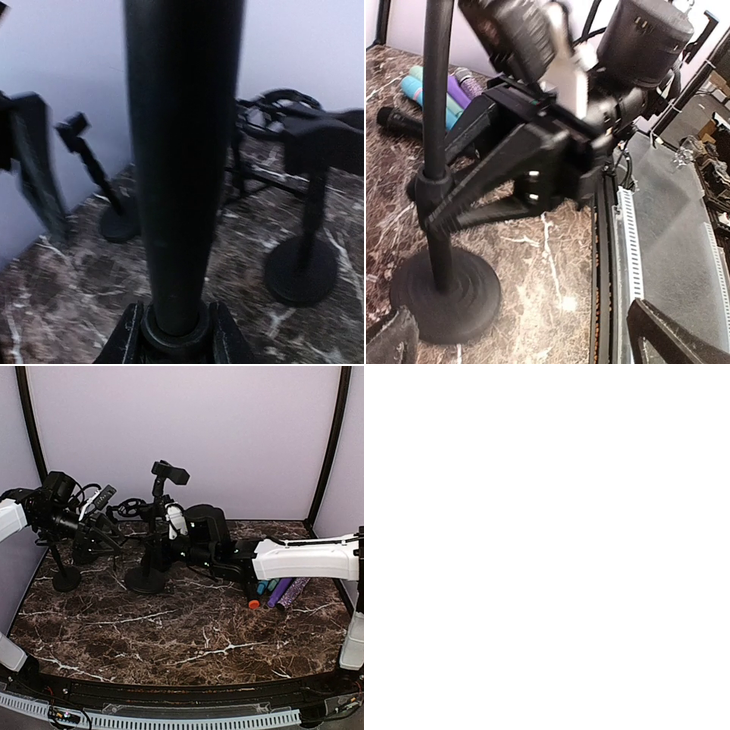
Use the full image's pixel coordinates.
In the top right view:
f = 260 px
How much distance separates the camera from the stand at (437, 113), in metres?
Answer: 0.109 m or so.
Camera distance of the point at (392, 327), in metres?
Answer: 0.068 m, roughly.
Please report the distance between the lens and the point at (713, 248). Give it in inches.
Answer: It's 26.9 in away.
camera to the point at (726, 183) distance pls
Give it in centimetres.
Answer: Approximately 269.6 cm.
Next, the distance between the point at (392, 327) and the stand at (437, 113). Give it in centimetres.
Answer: Roughly 9.2 cm in a straight line.
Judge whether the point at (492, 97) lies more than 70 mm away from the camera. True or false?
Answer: True
